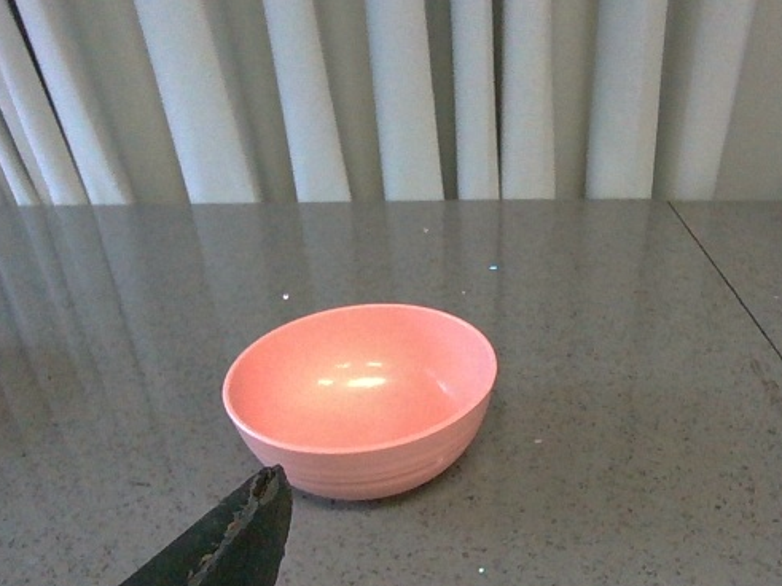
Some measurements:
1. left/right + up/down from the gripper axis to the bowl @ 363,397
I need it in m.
left 0.075 metres and down 0.151 metres
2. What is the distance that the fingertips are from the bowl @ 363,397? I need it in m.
0.288 metres
